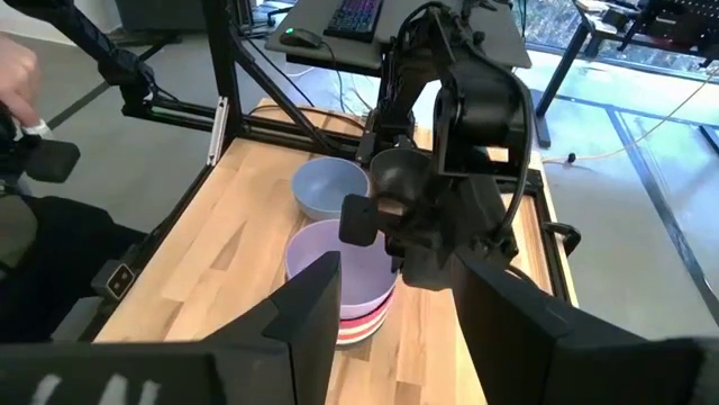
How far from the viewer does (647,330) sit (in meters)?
1.725

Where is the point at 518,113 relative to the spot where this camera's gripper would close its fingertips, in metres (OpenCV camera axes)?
(0.117, -0.095, 0.197)

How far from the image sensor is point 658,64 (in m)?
3.638

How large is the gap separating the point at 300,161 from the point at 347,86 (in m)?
1.958

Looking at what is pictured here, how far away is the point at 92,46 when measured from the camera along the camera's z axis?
665mm

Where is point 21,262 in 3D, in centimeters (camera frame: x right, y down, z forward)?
(-73.8, 12.7, 77.0)

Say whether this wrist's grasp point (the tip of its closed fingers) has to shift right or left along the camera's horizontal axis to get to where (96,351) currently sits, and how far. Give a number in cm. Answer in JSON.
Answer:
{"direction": "left", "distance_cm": 3.7}

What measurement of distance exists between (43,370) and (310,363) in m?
0.044

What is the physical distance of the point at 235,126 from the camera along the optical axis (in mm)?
851

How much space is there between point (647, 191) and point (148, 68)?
112.45 inches

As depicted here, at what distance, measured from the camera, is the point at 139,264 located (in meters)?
0.611

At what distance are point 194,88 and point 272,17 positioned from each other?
119.8cm

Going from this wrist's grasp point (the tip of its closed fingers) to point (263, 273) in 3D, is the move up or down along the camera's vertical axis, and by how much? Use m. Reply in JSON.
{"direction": "down", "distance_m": 0.105}

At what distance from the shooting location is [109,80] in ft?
2.591

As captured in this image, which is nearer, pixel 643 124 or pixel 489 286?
pixel 489 286

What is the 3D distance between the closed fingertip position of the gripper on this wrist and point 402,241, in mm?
283

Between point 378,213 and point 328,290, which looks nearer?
point 328,290

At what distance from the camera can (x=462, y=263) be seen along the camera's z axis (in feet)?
0.321

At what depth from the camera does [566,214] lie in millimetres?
2175

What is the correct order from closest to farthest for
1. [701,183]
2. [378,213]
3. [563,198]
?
1. [378,213]
2. [563,198]
3. [701,183]

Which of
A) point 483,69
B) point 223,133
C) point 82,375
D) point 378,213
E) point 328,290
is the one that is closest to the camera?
point 82,375

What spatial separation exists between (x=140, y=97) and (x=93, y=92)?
201.0cm

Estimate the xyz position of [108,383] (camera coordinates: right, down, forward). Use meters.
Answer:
(-0.026, 0.018, 0.036)

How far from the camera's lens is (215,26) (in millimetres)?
681

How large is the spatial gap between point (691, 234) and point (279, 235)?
259.9 centimetres

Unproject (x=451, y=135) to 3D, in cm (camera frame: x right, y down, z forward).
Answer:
(7.4, -6.0, 32.1)
